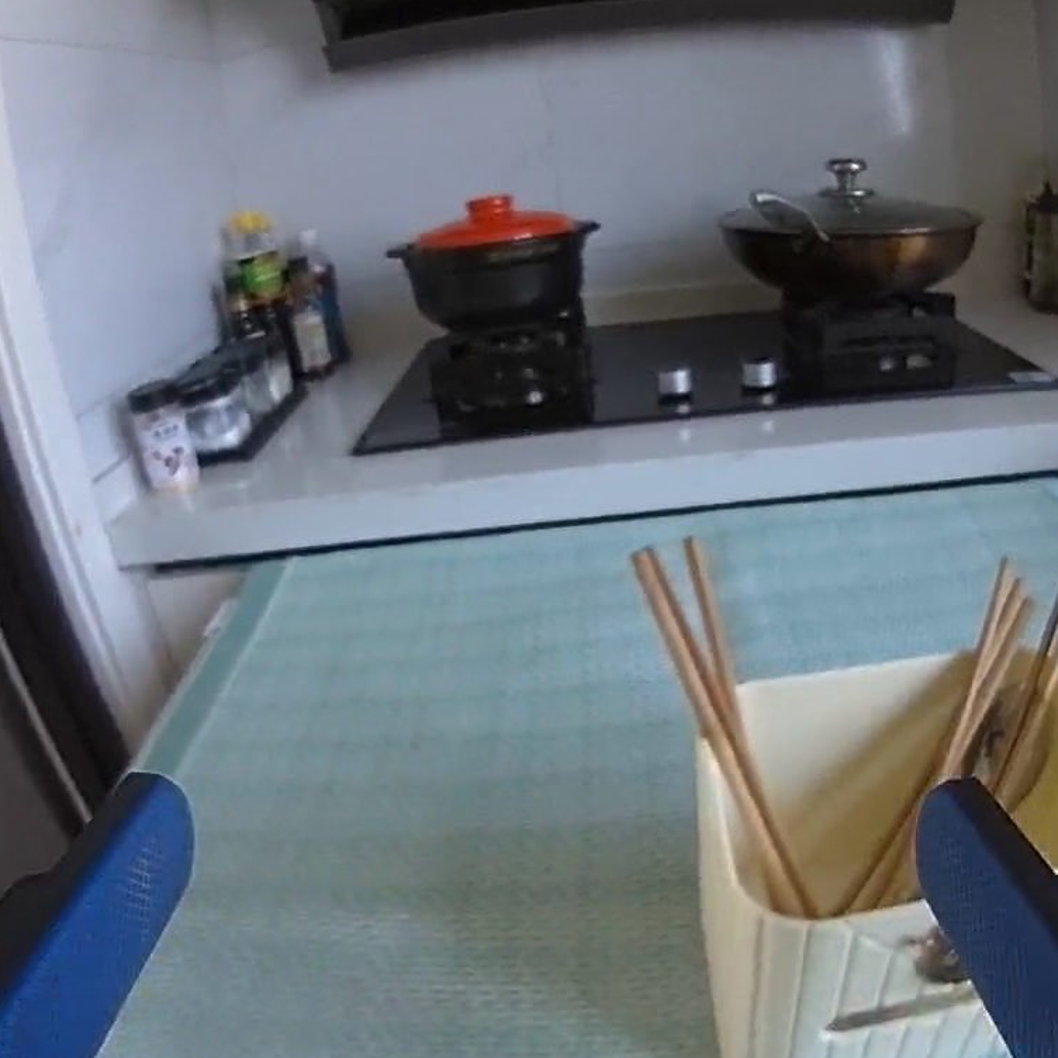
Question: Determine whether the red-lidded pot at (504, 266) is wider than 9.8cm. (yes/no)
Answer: Yes.

